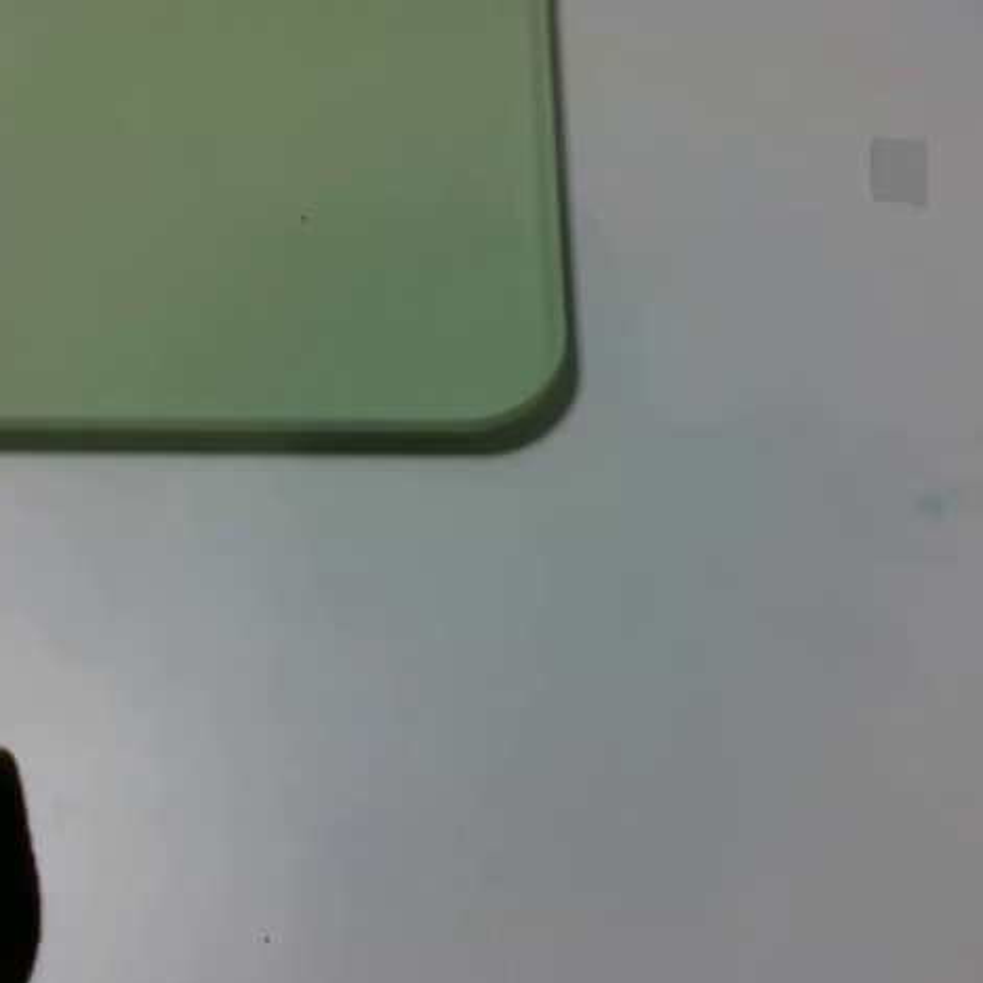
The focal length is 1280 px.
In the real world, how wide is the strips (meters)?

0.020 m

